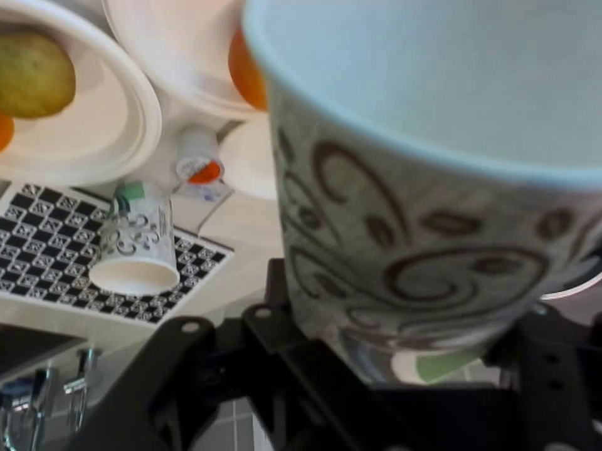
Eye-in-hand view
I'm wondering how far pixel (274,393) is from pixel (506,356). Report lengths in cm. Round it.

6

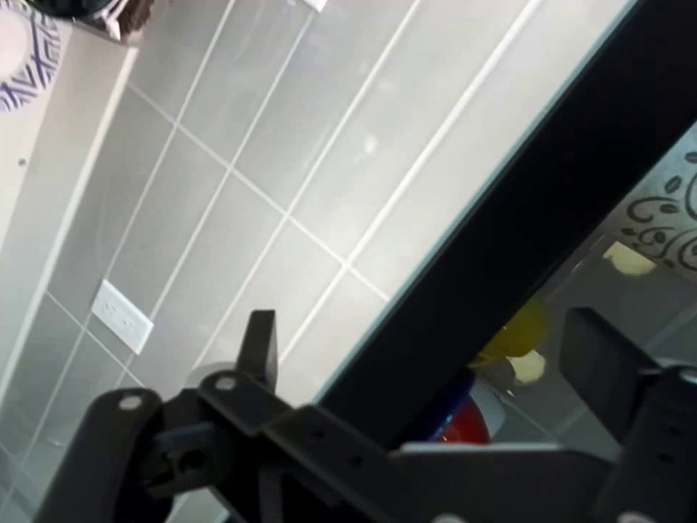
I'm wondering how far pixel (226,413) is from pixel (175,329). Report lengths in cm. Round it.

80

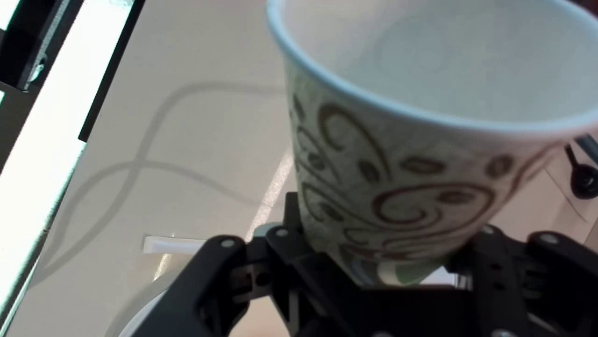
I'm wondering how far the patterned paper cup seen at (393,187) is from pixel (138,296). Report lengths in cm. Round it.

29

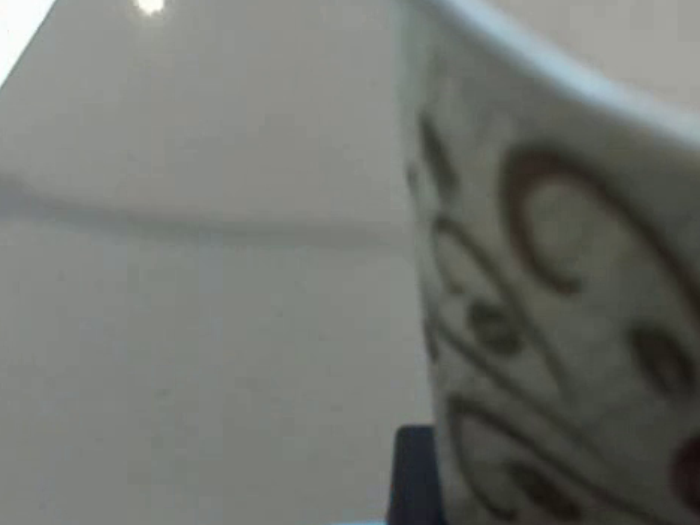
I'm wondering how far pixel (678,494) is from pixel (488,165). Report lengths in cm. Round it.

3

